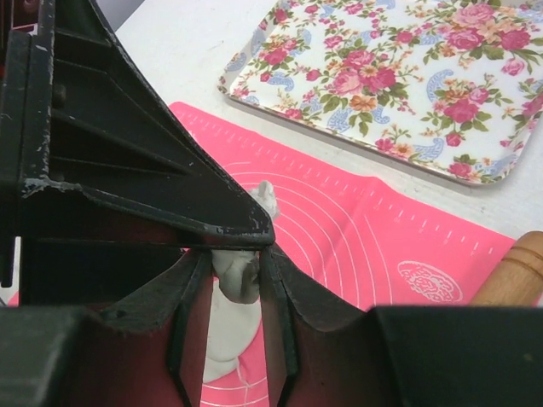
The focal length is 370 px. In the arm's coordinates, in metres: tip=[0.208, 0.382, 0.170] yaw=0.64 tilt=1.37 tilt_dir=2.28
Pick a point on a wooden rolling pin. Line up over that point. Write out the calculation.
Wooden rolling pin: at (534, 261)
Where the gripper would land: (236, 246)
Offset right in the picture ≈ 0.152 m
Offset up in the picture ≈ 0.022 m, after correcting for the viewing angle (in raw pixels, the point is below the landing spot)
Picture right, in the arm's axes = (cos(yaw), sin(yaw)) = (cos(0.64), sin(0.64)) = (0.802, 0.597)
Picture up, in the arm's axes = (-sin(yaw), cos(yaw)) = (-0.597, 0.802)
Move = offset right · picture right + offset up · picture up = 0.152 · (0.802, 0.597) + 0.022 · (-0.597, 0.802) = (0.109, 0.108) m
Goal = tip + move = (0.208, 0.382) + (0.109, 0.108) = (0.317, 0.490) m
Length of the move = √(0.109² + 0.108²) = 0.153 m
Lined up to begin with (within 0.02 m)? 0.153 ≥ 0.02, so no
